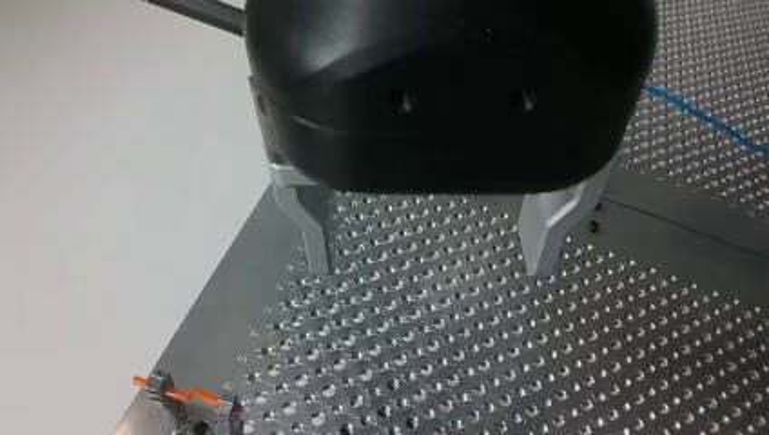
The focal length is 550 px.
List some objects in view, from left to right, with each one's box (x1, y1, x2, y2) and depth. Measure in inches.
1. orange plastic stick: [132, 377, 194, 402]; 7.8 in
2. small metal clamp: [143, 368, 185, 428]; 7.7 in
3. orange plastic stick: [192, 388, 219, 408]; 7.9 in

